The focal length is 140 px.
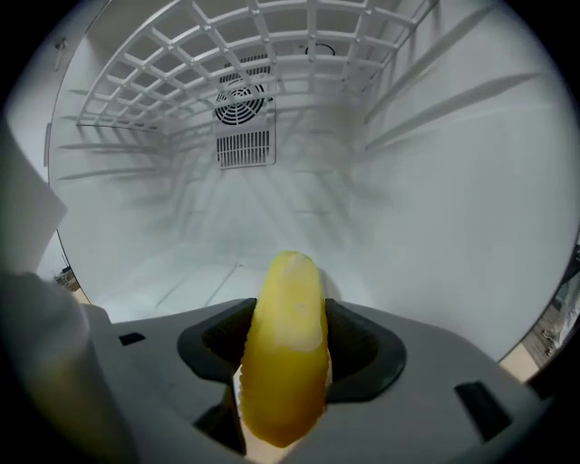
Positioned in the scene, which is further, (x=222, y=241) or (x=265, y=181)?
(x=222, y=241)

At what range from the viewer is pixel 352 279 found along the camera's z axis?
6.31 inches

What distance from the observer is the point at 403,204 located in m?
0.084

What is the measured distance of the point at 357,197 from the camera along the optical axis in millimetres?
166

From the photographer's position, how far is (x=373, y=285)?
4.76 inches

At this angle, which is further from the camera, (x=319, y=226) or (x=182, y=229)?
(x=182, y=229)

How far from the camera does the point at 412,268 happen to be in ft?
0.236

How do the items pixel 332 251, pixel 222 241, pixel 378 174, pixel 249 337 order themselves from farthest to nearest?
1. pixel 222 241
2. pixel 332 251
3. pixel 378 174
4. pixel 249 337

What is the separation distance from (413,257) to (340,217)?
0.124 m

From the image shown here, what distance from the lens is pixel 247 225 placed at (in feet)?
0.701

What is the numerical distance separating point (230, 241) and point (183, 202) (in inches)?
4.72

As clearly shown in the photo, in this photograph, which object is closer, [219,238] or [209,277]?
[209,277]

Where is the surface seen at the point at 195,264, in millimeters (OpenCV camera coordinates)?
(-158, 54, 194)

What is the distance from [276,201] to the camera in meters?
0.196

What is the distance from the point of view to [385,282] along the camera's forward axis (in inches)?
4.02

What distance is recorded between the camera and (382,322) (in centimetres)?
6.5

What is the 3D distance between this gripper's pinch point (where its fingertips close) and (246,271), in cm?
10.0

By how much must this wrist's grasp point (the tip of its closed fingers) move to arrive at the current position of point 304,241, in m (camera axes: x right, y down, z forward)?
(0.028, -0.037, 0.103)

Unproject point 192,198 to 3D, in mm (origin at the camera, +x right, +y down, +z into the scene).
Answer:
(-176, -60, 209)

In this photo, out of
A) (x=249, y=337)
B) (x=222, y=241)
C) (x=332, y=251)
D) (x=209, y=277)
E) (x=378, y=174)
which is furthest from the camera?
(x=222, y=241)

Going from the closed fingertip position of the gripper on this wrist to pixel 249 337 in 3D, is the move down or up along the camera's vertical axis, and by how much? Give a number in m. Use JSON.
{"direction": "down", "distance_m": 0.026}

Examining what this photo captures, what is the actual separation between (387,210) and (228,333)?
0.154 meters

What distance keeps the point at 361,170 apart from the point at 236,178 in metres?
0.174

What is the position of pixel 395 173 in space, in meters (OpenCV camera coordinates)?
(0.084, -0.047, 0.090)

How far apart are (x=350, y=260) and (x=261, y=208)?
0.493 ft

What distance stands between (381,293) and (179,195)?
333 mm

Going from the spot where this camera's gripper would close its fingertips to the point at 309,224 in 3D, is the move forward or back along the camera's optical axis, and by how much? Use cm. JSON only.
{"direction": "forward", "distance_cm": 9.4}
